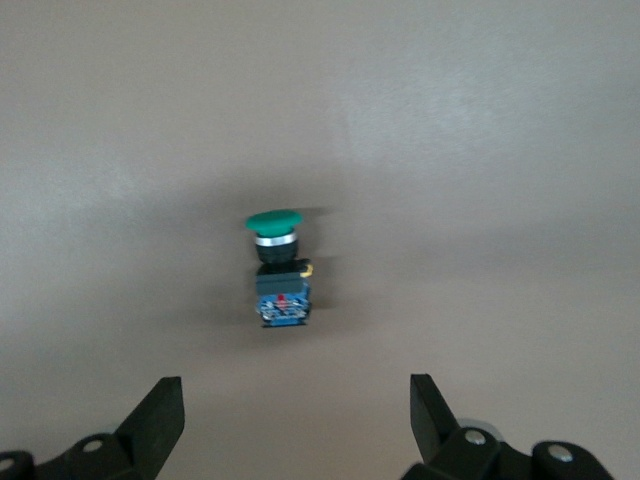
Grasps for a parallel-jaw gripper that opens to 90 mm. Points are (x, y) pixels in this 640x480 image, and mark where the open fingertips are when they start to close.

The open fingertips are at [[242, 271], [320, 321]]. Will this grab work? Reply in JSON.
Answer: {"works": true}

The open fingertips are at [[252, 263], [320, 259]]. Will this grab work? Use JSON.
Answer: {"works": true}

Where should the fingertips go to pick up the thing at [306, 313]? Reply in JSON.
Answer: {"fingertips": [[246, 267], [327, 261]]}

